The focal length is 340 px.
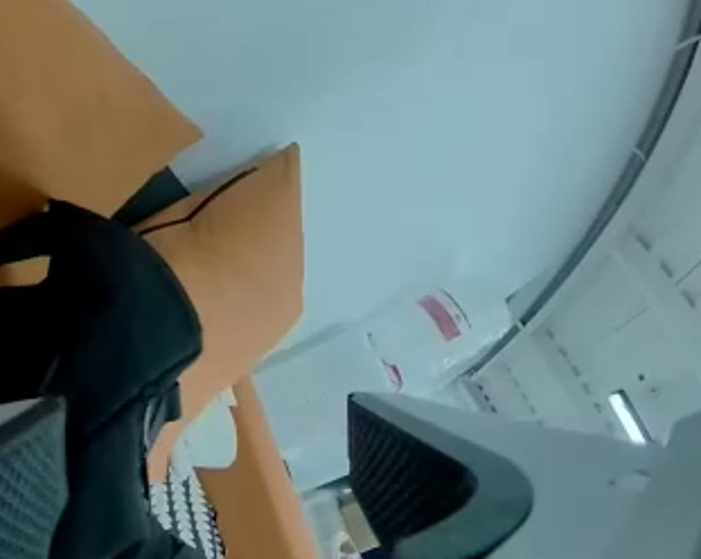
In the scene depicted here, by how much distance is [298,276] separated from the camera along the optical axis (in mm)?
663

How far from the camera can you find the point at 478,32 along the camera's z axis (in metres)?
0.552

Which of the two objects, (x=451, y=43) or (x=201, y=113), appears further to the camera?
(x=451, y=43)

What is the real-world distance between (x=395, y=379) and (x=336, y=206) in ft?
2.485

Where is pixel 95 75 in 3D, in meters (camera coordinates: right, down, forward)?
(-0.207, -0.179, 0.204)

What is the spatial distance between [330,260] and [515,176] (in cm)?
60.8

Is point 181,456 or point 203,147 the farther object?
point 181,456

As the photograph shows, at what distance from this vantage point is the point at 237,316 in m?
0.523

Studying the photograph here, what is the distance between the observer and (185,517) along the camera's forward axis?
511 mm

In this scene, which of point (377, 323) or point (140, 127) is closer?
point (140, 127)

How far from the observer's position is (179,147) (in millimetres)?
316

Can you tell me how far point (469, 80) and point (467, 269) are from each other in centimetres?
82.6

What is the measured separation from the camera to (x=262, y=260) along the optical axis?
51.9 cm

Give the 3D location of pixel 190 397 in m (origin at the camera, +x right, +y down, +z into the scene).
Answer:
(-0.249, 0.204, 0.510)

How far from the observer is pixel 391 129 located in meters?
0.630

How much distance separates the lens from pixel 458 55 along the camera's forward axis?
57.1 cm

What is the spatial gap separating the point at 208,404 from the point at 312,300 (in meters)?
0.454
